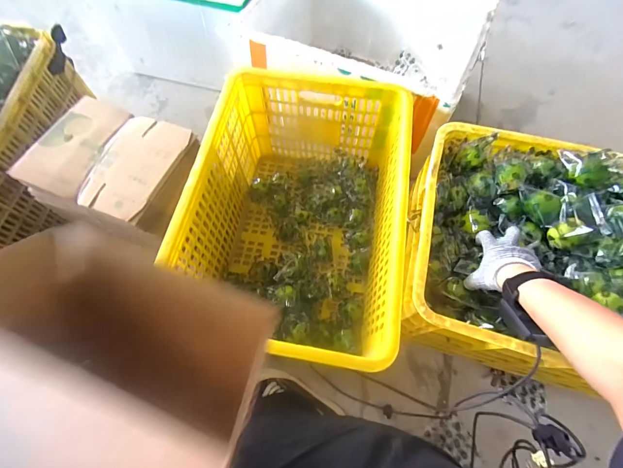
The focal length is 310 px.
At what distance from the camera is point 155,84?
113.6 cm

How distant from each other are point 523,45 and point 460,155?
885 millimetres

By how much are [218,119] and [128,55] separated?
27.27 inches

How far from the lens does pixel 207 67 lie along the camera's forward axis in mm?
1031

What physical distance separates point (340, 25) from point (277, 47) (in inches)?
17.58

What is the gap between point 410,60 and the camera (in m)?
1.035

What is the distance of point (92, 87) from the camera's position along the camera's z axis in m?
1.128

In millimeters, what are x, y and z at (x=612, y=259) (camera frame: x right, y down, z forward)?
(482, 42, 497)

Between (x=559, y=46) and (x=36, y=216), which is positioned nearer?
(x=36, y=216)

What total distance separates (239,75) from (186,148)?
225mm

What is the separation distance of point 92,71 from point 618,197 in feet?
5.216

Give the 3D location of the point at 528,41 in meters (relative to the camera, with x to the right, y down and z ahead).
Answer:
(0.804, -0.713, 1.148)

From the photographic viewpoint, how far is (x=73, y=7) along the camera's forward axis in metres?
1.276

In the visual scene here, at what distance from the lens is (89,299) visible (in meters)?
0.269

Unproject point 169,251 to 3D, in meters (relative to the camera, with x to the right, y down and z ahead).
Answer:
(-0.242, 0.029, 0.527)

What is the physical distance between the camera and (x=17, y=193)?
0.725 m

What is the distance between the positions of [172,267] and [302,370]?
38.9 centimetres

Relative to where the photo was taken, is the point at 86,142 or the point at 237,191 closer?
the point at 86,142

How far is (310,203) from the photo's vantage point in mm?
845

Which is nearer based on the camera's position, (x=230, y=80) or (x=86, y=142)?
(x=86, y=142)

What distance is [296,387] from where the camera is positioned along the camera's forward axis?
69.5cm

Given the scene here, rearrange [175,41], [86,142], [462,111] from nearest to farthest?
[86,142] < [175,41] < [462,111]

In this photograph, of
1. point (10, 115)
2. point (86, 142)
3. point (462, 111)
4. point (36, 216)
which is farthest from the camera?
point (462, 111)
